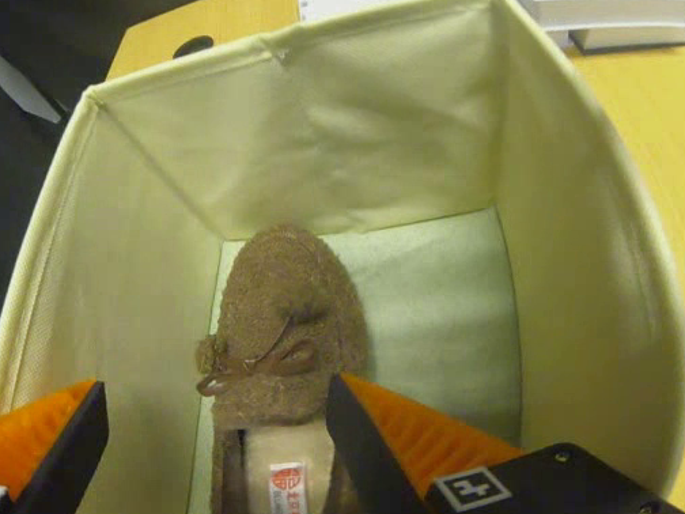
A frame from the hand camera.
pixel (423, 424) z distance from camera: 11.8 centimetres
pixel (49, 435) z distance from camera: 9.1 centimetres
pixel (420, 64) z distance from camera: 16.4 centimetres
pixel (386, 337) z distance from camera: 26.2 centimetres
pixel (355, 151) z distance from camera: 21.8 centimetres
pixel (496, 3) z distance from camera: 13.2 centimetres
